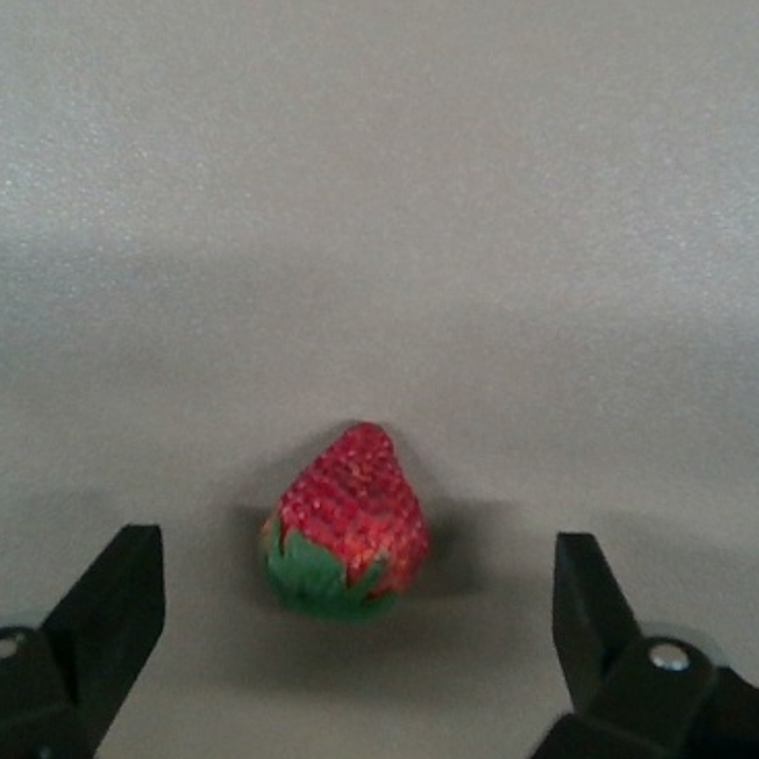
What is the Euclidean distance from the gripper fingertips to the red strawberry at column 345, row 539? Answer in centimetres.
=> Distance is 2.7 centimetres.
